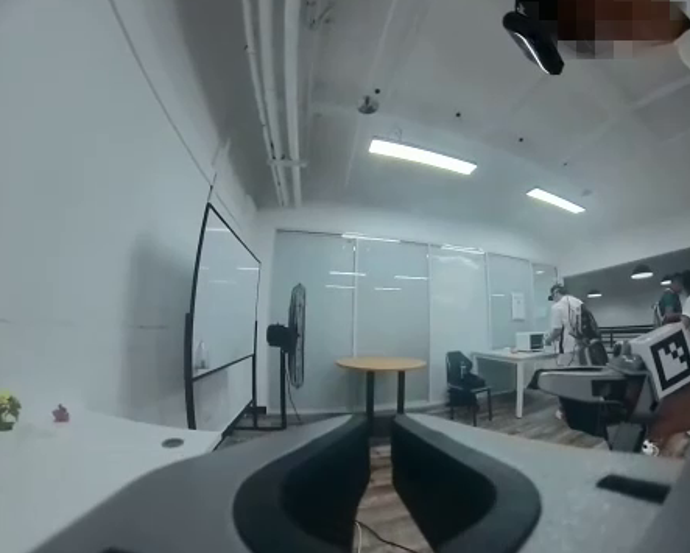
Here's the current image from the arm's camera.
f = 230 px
The distance between the lens and the surface at (354, 346) is 10.0ft.
The distance from the camera to the surface at (563, 391) is 0.6ft.
The whiteboard seen at (225, 313) and the surface at (536, 232) sit about 18.1ft from each other.
The picture puts the whiteboard seen at (225, 313) at a depth of 5.0ft.
The depth at the surface at (394, 260) is 11.1ft.
Measured from the camera, the surface at (330, 128) is 9.8ft away.
The direct distance between the surface at (458, 416) and the surface at (394, 260) works out to 7.6ft.
The surface at (591, 285) is at a depth of 11.3ft.
